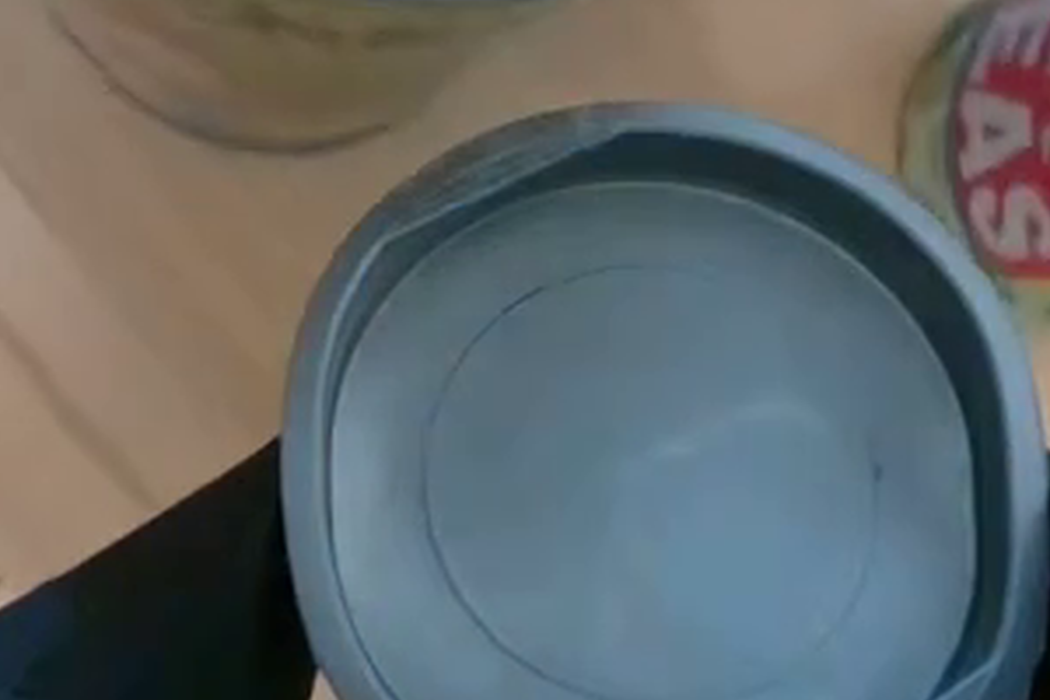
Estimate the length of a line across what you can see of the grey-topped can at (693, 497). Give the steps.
True size ≈ 6.0 cm
Endpoints: (281, 497), (1044, 497)
Apparent size = 1044 - 281 = 763 px
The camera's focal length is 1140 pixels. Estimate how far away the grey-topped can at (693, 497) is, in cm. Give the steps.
Distance = focal length × true size / apparent size = 1140 × 6.0 / 763 = 9.0 cm
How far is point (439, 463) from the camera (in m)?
0.095
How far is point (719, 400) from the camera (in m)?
0.099
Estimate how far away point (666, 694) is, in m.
0.094
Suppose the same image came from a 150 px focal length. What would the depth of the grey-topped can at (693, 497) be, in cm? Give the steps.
Distance = focal length × true size / apparent size = 150 × 6.0 / 763 = 1.2 cm
